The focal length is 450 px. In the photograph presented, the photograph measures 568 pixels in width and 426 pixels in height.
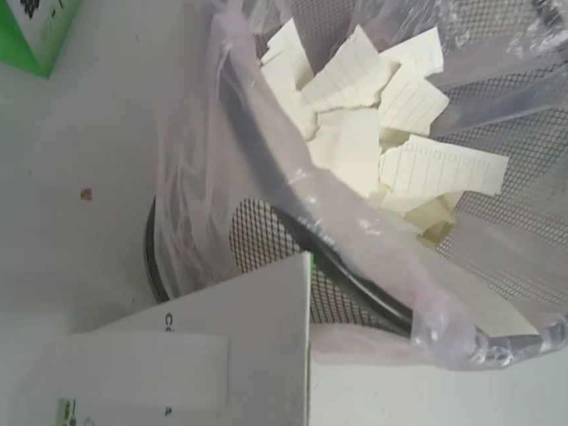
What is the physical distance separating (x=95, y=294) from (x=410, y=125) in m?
0.278

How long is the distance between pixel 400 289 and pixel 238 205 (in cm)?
6.3

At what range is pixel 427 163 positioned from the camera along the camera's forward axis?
317 mm

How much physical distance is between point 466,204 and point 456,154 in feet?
0.107

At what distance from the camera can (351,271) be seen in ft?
0.490

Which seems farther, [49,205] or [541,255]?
[49,205]

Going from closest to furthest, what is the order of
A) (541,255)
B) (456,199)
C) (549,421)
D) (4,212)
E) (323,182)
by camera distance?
(323,182), (541,255), (456,199), (4,212), (549,421)

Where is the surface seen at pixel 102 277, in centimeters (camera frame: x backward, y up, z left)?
(-36.6, -5.3, 15.2)

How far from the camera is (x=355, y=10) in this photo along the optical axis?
0.312 meters

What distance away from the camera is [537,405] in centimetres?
55.8

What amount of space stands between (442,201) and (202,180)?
0.207m

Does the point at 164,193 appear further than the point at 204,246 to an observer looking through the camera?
Yes

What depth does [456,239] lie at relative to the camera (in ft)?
0.996

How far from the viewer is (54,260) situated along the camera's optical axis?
1.160ft

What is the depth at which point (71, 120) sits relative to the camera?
15.69 inches

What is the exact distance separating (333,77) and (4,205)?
274 mm

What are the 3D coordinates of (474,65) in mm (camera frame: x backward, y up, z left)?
(-308, 90, -125)

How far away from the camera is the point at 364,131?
322mm

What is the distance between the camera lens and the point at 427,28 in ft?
1.023

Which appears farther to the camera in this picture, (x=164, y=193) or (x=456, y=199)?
(x=456, y=199)

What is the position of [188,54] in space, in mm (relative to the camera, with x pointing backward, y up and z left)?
(-171, 55, 36)

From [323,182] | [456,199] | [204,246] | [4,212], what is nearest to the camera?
[323,182]

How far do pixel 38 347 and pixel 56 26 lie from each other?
244mm
